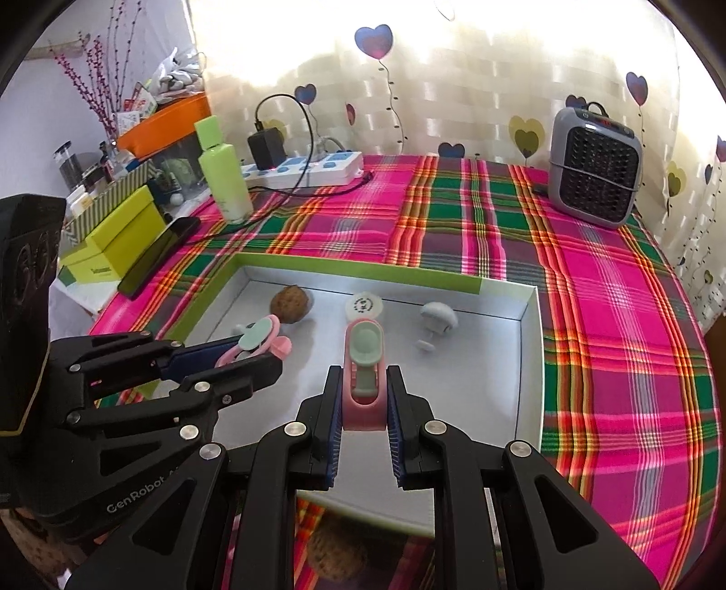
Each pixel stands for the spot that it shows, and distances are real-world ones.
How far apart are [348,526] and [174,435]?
0.099m

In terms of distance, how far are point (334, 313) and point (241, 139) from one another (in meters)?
0.515

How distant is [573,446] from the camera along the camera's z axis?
111 mm

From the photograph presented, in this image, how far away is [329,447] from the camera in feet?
0.239

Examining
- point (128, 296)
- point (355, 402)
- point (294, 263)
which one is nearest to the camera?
point (355, 402)

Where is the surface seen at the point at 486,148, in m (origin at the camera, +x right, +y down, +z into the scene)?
(0.213, -0.265, 0.386)

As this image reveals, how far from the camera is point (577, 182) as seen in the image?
0.215m

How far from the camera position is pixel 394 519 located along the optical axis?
10.7 cm

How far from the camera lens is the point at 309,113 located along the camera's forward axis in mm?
450

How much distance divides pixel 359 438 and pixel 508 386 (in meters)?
0.094

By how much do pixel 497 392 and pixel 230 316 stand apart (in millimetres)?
213

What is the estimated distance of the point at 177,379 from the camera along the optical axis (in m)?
0.117

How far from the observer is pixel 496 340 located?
0.555 feet

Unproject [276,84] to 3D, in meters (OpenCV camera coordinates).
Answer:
(-0.163, -0.424, 0.397)

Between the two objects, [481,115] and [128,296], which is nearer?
[128,296]

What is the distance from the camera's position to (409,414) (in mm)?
85

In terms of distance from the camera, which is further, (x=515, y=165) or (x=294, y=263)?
(x=515, y=165)
